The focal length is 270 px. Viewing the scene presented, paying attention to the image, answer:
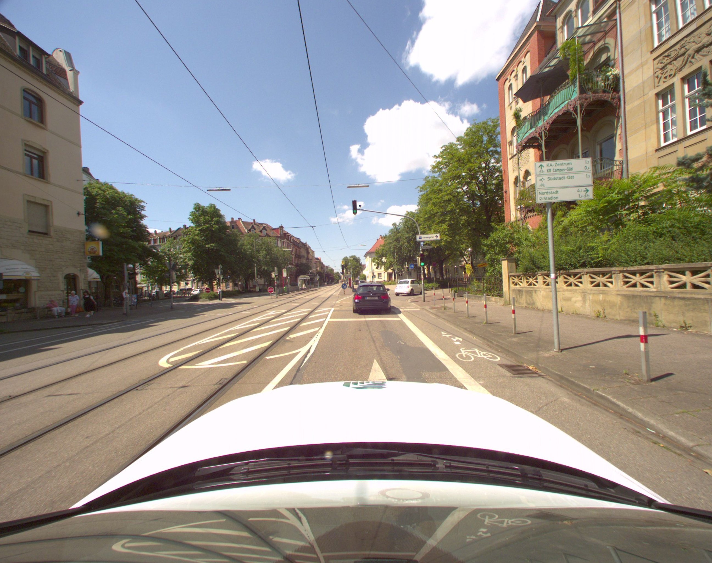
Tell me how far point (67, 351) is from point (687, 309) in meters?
15.0

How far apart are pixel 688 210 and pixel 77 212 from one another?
31.1 metres

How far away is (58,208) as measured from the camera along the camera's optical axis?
1779cm

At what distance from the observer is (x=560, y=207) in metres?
13.7

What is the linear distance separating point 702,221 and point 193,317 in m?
19.1

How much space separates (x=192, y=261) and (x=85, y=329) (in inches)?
971

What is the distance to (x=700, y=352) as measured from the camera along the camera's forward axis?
13.8 ft

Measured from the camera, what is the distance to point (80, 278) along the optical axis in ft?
62.4

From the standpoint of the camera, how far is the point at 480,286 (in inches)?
602

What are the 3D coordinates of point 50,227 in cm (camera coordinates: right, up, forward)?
(-2017, 333, 1728)

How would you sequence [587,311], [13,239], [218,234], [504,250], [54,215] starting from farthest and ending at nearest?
1. [218,234]
2. [54,215]
3. [13,239]
4. [504,250]
5. [587,311]

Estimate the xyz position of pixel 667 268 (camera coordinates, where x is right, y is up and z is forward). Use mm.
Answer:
(6761, 250, 5872)

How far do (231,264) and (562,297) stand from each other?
38.8 m

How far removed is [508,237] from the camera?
12.4 meters

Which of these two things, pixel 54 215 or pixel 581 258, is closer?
pixel 581 258

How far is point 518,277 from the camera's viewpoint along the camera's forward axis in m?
11.1

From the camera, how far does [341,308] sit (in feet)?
47.4

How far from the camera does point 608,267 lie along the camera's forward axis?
7186mm

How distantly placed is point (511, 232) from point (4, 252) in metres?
26.7

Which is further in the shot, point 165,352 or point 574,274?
point 574,274

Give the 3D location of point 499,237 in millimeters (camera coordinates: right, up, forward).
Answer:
(6458, 1945, 12392)

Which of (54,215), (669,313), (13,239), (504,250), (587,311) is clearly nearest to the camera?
(669,313)

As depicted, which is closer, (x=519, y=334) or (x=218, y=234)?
(x=519, y=334)
